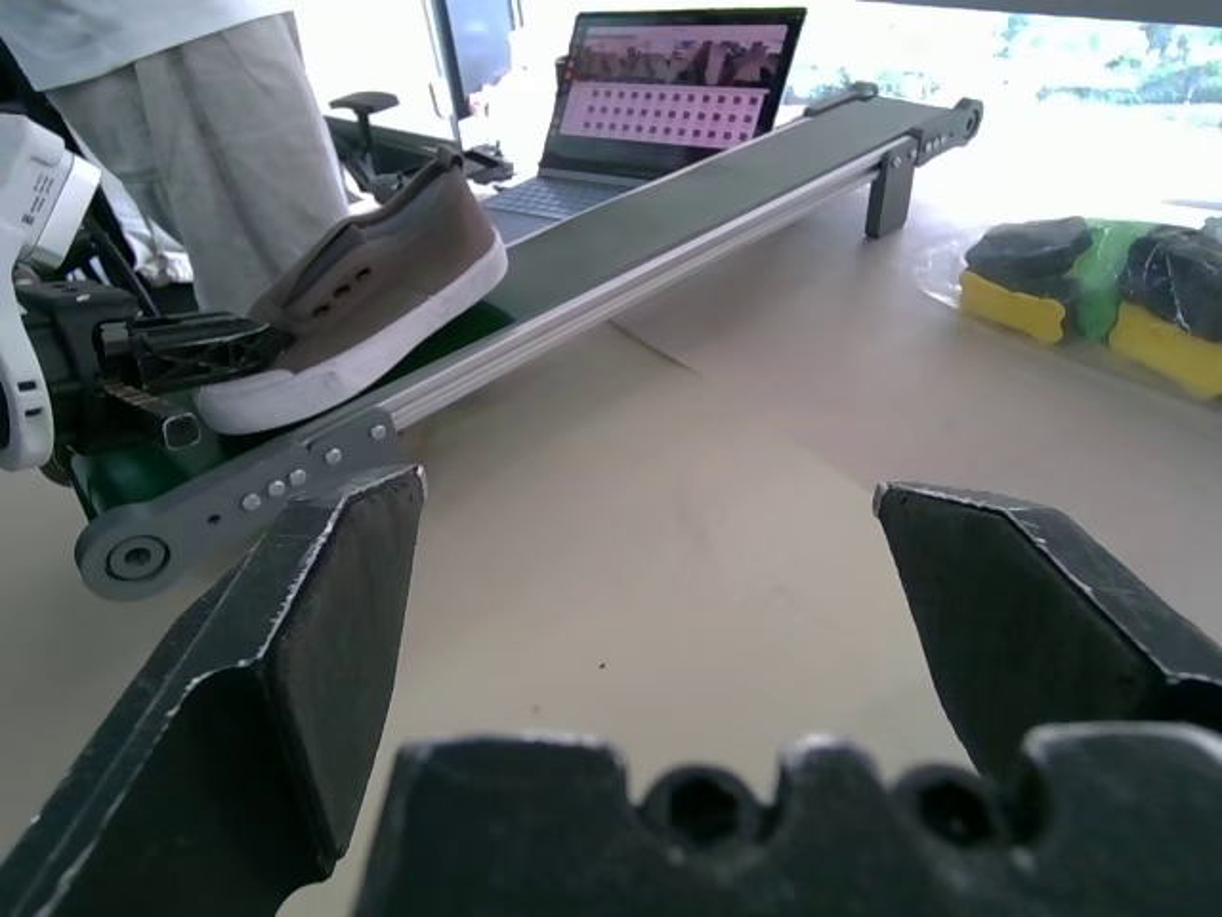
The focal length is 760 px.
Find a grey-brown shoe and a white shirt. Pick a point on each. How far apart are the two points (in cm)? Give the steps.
Grey-brown shoe: at (401, 268), depth ≈ 36.0 cm
White shirt: at (65, 42), depth ≈ 84.6 cm
Offset in the image plane ≈ 63.8 cm
Depth offset = 84.6 - 36.0 = 48.6 cm
Straight-line distance = √(offset in the image plane² + depth offset²) = √(63.8² + 48.6²) = 80.2 cm
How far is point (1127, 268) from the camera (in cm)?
41.9
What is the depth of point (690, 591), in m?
0.33
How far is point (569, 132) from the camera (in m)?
1.00
